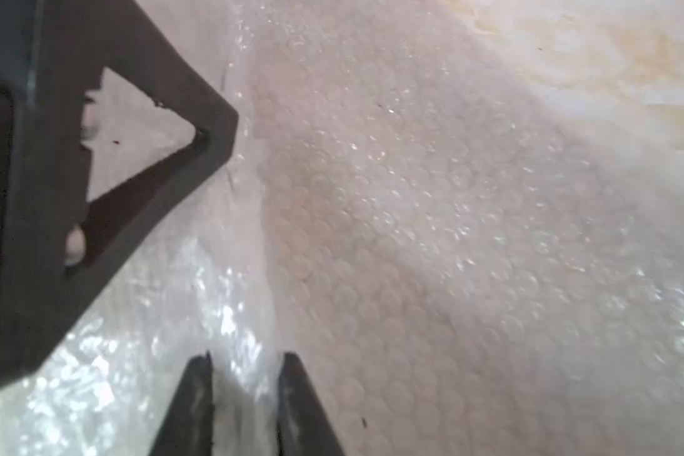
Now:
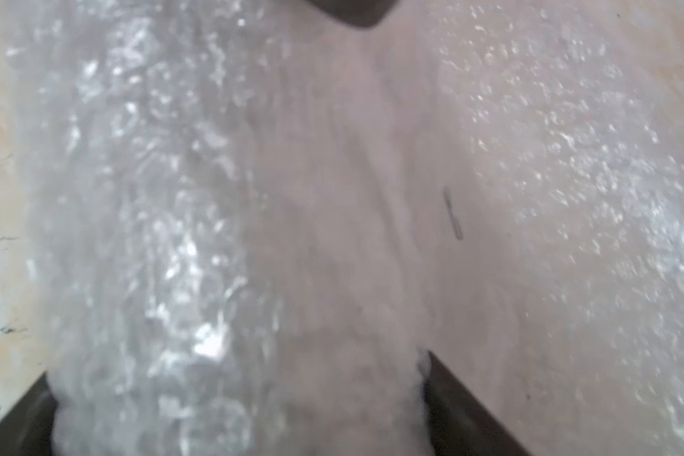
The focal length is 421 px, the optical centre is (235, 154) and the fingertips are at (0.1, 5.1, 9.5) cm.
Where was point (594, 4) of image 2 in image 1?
[509, 48]
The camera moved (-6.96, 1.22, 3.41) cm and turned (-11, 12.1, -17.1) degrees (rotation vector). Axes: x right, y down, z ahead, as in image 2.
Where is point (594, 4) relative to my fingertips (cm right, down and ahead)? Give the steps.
In image 1: (509, 48)
Lens distortion: small
Without the rotation = (509, 48) rotated by (11, -12.1, 17.1) degrees = (435, 45)
Disparity in x = 435 - 594 = -159 px
Pixels from centre = 435 - 235 = 200 px
Depth = (focal length * move right - pixels from centre * move ahead) / disparity = (421 * (-6.96) - 200 * 3.41) / (-159) = (-2930.16 - 682) / (-159) = -3612.16 / (-159) = 22.7 cm
Right of the camera ≈ 19.4 cm
Down from the camera ≈ -7.6 cm
Offset = (right, down, depth) - fingertips = (19.4, -7.6, 22.7) - (0.1, 5.1, 9.5) = (19.3, -12.7, 13.2) cm
Between the fingers? no
